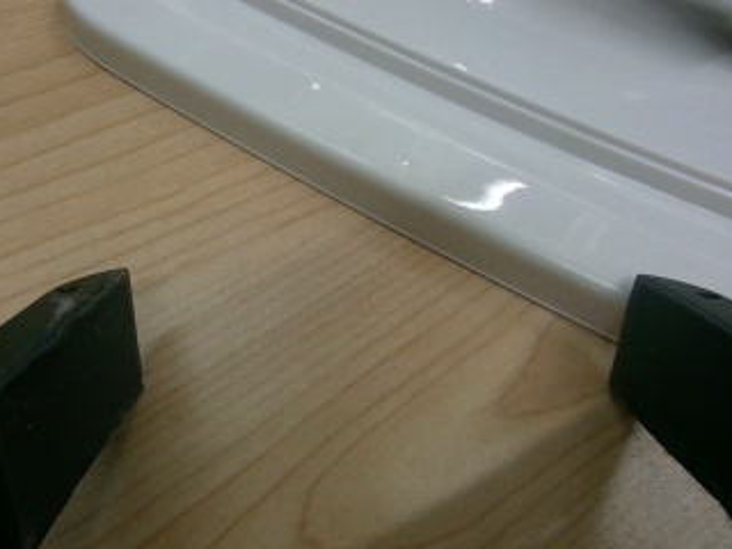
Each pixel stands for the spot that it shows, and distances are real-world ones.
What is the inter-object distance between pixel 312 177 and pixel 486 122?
4.3cm

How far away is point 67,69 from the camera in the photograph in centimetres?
13.0

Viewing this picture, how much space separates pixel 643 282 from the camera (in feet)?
0.27

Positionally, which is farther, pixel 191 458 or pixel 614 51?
pixel 614 51

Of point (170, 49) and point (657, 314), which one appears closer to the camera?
point (657, 314)

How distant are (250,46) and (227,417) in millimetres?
92

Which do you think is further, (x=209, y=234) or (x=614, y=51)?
(x=614, y=51)

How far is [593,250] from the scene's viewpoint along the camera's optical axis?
9.4cm

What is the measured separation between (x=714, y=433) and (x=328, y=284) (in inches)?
2.76

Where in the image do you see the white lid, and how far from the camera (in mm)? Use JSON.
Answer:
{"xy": [486, 149], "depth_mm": 111}

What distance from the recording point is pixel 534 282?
106 mm

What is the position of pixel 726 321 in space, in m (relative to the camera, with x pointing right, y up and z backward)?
(0.049, -0.006, -0.070)

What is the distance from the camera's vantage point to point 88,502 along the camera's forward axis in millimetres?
87

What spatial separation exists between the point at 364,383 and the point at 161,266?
0.05 metres

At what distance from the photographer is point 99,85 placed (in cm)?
12.8

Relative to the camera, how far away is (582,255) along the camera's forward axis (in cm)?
9.3

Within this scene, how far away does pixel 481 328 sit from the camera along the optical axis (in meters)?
0.11

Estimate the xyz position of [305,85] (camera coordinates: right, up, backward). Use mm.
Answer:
(-15, 46, -121)
